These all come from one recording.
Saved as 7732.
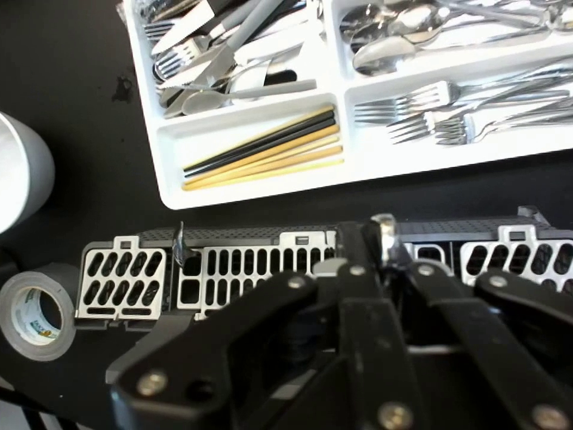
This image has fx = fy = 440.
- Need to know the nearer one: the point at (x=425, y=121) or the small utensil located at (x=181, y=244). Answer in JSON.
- {"estimate": "small utensil located at (x=181, y=244)"}
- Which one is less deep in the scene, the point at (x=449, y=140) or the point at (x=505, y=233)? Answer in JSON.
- {"estimate": "point at (x=505, y=233)"}
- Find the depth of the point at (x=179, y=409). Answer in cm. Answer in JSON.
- {"estimate_cm": 8.3}
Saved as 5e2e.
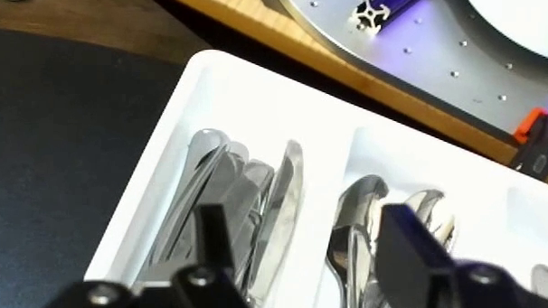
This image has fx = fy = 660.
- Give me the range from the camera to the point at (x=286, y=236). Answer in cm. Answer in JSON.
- {"estimate_cm": 35.6}
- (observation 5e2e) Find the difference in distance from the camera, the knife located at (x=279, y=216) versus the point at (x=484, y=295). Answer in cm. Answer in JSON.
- {"estimate_cm": 23.9}
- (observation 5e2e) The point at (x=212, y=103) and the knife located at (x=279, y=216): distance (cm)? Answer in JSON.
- {"estimate_cm": 7.9}
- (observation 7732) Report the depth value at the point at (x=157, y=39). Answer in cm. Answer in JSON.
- {"estimate_cm": 50.1}
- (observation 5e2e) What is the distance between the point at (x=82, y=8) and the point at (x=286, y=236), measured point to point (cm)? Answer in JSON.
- {"estimate_cm": 124.5}
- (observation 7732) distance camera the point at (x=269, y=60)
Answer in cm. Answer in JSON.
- {"estimate_cm": 49.1}
